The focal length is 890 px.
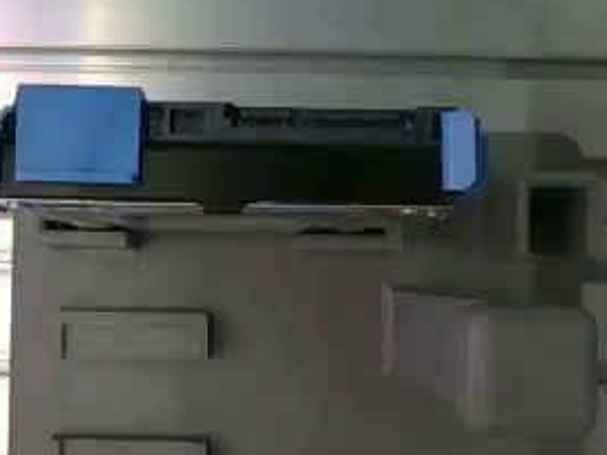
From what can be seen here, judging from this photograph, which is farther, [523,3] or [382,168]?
[523,3]

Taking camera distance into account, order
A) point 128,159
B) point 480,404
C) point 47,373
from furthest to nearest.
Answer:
point 47,373
point 480,404
point 128,159

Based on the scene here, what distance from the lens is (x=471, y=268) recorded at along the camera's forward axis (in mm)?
340

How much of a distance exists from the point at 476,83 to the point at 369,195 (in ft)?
0.578

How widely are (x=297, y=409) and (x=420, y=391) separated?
1.83 inches

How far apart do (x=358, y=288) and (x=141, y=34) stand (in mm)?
128

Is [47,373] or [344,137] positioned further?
[47,373]

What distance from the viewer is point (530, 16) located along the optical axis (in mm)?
353

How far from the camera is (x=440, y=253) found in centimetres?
33.9

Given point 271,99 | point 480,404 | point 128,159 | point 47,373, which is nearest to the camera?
point 128,159

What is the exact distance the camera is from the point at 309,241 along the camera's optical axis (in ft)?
1.089

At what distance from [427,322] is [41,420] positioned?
150 millimetres

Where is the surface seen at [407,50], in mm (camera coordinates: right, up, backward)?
(40, 69, -348)

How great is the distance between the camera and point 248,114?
18.9cm

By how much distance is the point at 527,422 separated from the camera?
20.2cm

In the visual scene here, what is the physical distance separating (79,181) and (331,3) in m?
0.193

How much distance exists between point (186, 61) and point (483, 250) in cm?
13.3

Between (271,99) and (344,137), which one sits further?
(271,99)

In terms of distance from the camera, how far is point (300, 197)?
0.618ft

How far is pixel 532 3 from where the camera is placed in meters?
0.354

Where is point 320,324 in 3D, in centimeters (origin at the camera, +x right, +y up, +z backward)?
(0.6, -3.6, -33.3)

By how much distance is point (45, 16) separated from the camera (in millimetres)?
336

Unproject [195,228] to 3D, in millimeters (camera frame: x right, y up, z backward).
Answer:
(-40, 0, -326)
